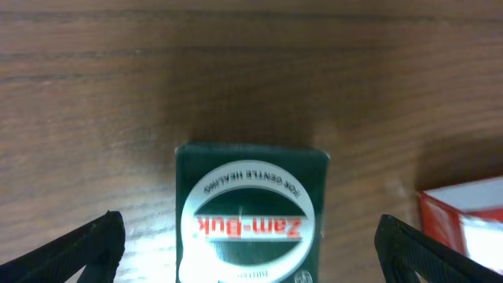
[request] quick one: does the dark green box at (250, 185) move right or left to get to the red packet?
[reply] Right
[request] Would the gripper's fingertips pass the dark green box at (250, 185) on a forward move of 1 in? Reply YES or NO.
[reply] YES
